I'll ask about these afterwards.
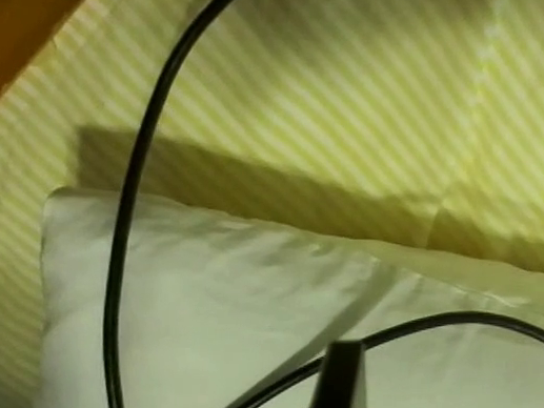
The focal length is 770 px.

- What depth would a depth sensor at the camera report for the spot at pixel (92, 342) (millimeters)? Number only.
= 306
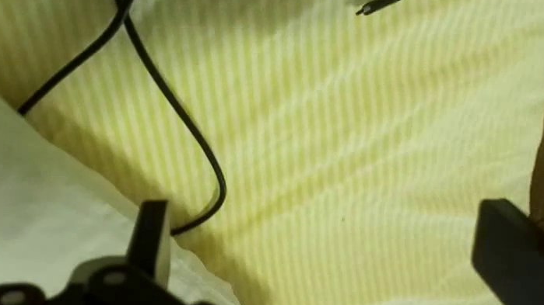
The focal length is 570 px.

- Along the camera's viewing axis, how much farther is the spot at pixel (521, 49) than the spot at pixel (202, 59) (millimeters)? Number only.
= 88
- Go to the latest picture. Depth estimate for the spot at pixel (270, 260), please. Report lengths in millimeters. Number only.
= 449
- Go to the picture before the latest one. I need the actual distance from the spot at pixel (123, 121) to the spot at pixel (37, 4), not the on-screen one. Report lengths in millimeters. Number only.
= 55
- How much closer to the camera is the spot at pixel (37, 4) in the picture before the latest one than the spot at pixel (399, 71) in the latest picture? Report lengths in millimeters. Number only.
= 58
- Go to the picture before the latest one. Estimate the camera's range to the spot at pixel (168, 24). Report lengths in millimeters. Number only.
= 336
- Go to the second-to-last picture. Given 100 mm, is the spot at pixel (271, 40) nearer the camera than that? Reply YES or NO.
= NO
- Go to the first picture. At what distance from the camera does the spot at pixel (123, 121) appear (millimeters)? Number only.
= 359
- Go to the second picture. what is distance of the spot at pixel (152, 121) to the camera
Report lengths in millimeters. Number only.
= 347
